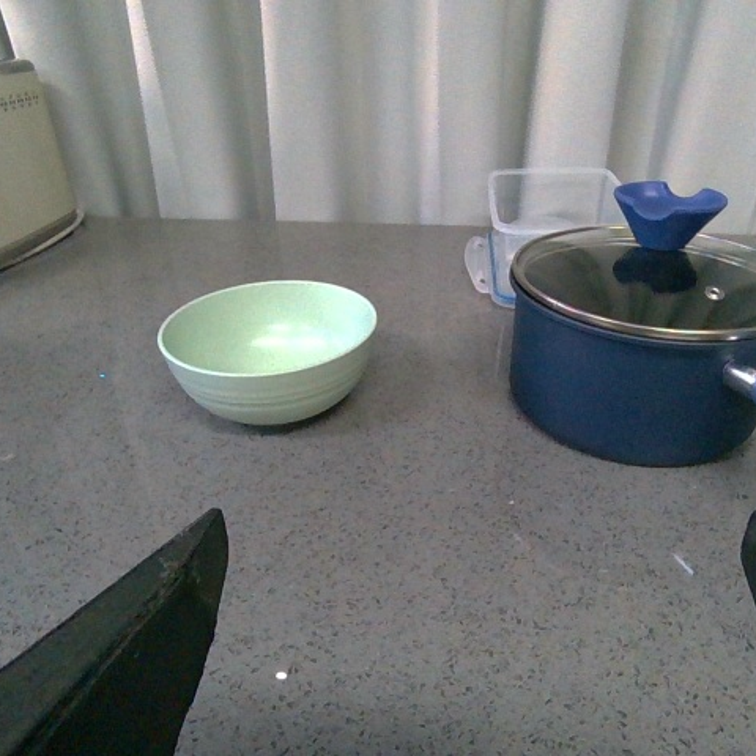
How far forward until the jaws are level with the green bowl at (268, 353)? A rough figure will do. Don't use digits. Three hundred twenty-five millimetres.
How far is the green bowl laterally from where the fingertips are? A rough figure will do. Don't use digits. One hundred nineteen millimetres left.
